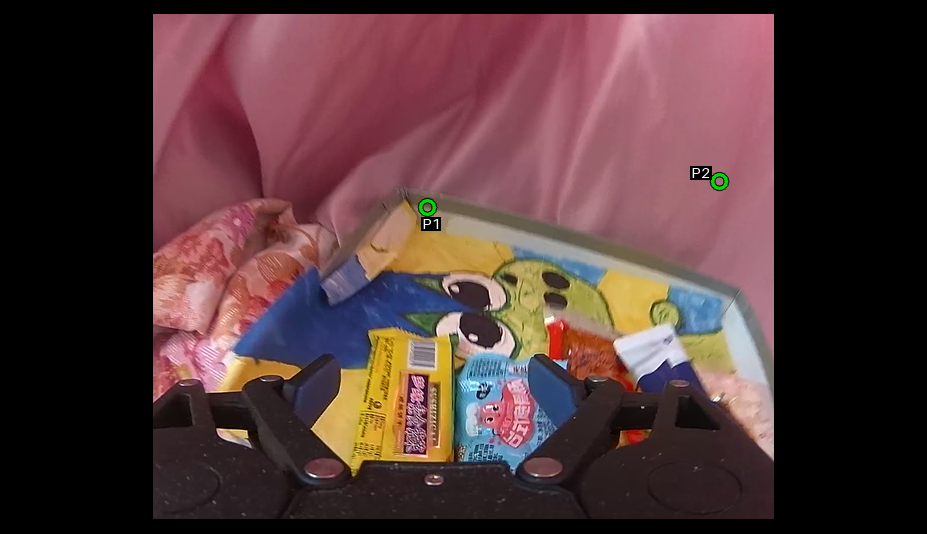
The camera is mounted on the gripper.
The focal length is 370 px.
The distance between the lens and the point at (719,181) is 10.6 inches.
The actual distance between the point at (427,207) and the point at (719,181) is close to 10.6 inches.
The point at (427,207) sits 13.0 inches from the camera.
